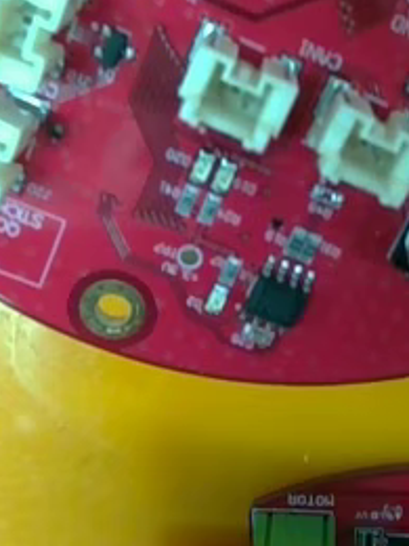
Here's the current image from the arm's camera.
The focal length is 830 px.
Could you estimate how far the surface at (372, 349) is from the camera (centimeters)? 7.6
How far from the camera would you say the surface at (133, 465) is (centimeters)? 11.1
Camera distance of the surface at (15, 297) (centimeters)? 7.6
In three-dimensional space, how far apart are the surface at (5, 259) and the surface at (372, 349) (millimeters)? 34
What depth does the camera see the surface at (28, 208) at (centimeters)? 7.2
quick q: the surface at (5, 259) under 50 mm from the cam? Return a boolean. False
